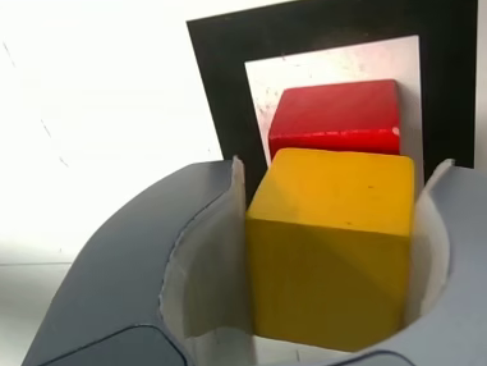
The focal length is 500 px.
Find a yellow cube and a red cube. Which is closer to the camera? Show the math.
Yellow cube: pixel (332, 251), depth: about 11.9 cm
Red cube: pixel (338, 113), depth: about 16.2 cm
Compare the depths: 11.9 < 16.2
Closer: yellow cube
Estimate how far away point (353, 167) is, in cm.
13.6
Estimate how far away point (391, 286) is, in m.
0.118
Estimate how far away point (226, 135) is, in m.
0.204
